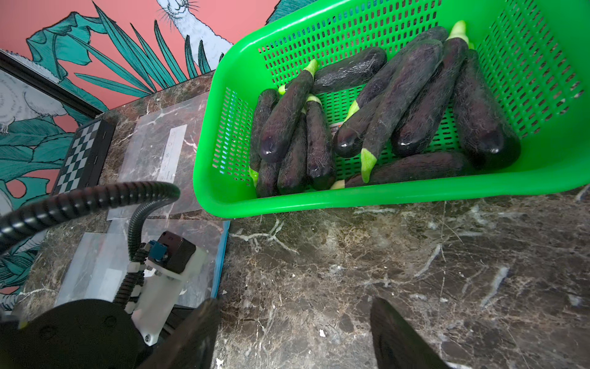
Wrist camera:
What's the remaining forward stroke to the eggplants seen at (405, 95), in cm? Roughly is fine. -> That'd be 19 centimetres.
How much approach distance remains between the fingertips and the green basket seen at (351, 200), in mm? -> 92 millimetres ahead.
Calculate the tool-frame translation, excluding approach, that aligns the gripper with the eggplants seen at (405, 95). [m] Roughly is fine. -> Shift 0.12 metres right and 0.07 metres up.
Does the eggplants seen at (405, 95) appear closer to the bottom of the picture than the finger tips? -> No.
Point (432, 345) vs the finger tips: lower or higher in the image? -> Point (432, 345) is lower in the image.
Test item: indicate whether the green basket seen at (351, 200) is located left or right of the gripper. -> Easy: right.
